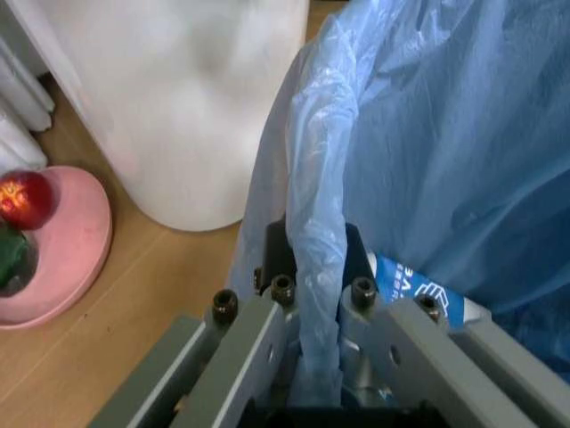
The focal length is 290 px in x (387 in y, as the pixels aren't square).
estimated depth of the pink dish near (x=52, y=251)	474 mm.
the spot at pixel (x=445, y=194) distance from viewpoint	205 mm.
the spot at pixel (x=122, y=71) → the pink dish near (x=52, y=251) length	332 mm.
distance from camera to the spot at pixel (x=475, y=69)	161 mm.
